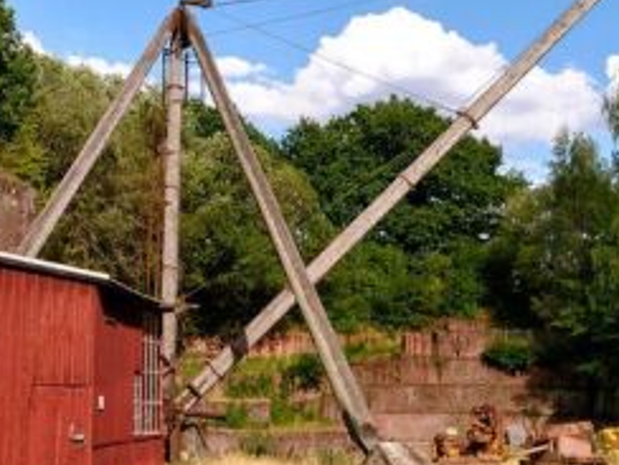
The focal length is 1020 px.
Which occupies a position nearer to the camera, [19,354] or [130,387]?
[19,354]

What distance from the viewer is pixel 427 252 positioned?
5349 cm

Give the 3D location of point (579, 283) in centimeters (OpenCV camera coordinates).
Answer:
(969, 186, 3754)

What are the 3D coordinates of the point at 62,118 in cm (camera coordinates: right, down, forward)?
(-925, -426, 3778)

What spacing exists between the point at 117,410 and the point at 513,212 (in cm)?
2848

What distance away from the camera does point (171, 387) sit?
21854 millimetres

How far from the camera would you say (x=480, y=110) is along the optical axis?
75.5 feet

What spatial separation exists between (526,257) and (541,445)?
19.5 m

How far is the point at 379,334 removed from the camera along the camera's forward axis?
41.3m

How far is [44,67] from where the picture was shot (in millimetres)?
44071

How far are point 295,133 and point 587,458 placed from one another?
146ft

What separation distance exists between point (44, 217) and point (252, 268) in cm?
1956

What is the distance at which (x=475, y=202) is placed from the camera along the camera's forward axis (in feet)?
185

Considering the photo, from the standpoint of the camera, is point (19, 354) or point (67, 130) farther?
point (67, 130)

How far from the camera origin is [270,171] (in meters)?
44.5

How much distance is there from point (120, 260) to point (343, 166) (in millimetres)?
24483

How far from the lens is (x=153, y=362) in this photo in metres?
20.5

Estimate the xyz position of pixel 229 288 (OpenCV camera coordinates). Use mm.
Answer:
(-3133, 2183, 39601)

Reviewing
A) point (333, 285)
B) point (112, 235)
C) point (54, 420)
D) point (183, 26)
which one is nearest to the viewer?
point (54, 420)

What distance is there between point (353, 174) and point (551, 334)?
71.6 feet

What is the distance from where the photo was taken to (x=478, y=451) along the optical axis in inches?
795

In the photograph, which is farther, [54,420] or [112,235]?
[112,235]

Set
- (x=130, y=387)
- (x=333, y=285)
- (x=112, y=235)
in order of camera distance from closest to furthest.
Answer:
(x=130, y=387), (x=112, y=235), (x=333, y=285)
